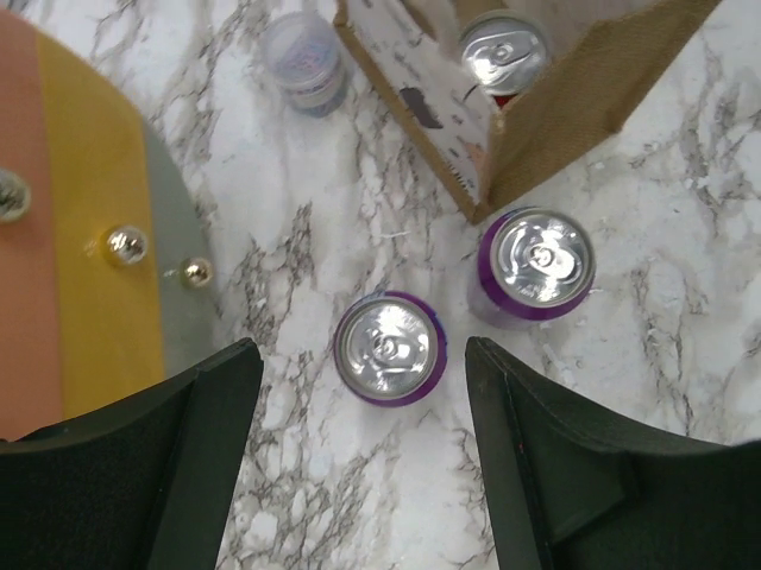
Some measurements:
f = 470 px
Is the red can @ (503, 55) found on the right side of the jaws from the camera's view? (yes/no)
yes
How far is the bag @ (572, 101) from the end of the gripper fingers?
I'd put it at 0.212m.
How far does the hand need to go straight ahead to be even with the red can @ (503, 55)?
Around 0.189m to go.
